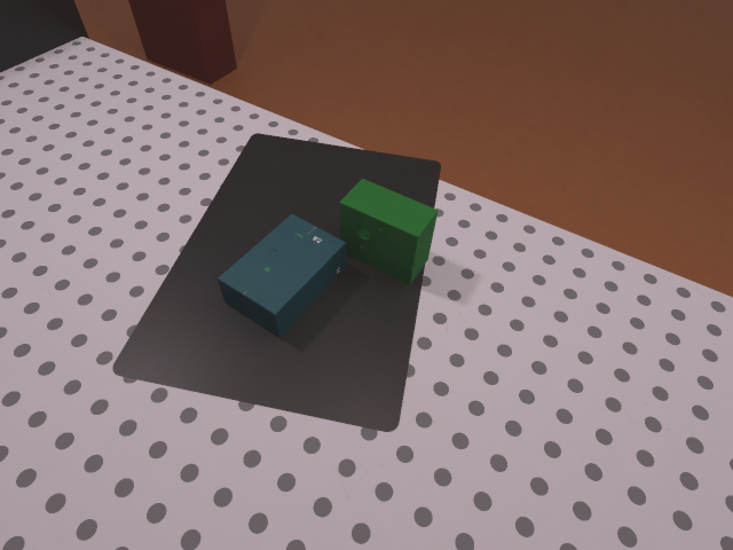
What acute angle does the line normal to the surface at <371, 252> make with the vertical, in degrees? 90
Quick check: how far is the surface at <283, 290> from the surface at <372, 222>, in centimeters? 13
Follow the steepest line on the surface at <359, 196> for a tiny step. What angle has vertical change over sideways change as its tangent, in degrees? 0
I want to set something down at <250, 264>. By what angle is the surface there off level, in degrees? 0
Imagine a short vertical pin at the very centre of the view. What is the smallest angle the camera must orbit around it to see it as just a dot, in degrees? 39
